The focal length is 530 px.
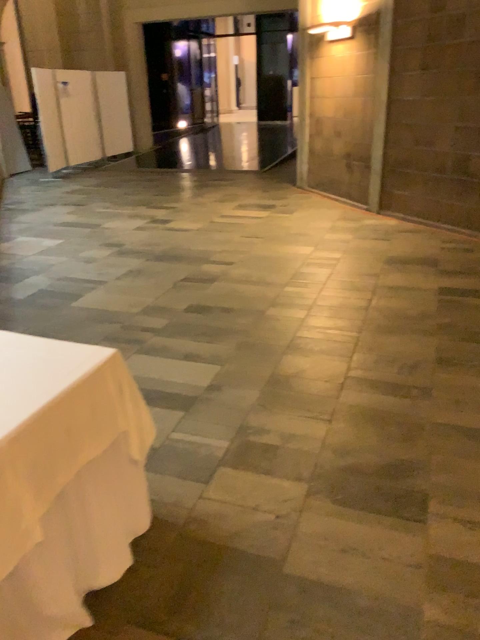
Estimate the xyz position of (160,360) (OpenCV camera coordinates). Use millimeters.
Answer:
(-481, 286, 3225)

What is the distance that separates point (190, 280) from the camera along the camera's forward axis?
4.51 m

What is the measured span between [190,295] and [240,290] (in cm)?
40

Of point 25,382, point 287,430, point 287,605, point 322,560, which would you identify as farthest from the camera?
point 287,430

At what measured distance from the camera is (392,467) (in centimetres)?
225

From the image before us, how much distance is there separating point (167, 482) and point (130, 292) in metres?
2.34

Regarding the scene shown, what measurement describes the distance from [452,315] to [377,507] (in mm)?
2057

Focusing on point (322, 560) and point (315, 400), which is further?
point (315, 400)

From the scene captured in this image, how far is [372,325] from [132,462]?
7.13ft

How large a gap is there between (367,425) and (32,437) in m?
1.65

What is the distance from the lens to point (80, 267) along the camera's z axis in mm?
4883

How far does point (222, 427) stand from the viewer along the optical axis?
256 centimetres

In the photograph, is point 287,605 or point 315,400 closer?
point 287,605

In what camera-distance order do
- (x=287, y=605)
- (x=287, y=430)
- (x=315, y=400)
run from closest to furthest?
(x=287, y=605) < (x=287, y=430) < (x=315, y=400)

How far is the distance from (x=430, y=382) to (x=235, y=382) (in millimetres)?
1066

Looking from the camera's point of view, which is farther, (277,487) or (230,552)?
(277,487)

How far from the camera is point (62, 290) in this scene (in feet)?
14.4

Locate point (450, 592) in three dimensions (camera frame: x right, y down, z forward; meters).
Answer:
(0.67, 0.89, 1.69)

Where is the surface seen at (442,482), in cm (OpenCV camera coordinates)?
(83, 69, 216)

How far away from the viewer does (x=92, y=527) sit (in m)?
1.69

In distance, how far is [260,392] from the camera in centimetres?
285

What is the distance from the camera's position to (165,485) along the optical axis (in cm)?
219

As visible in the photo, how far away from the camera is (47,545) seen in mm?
1496
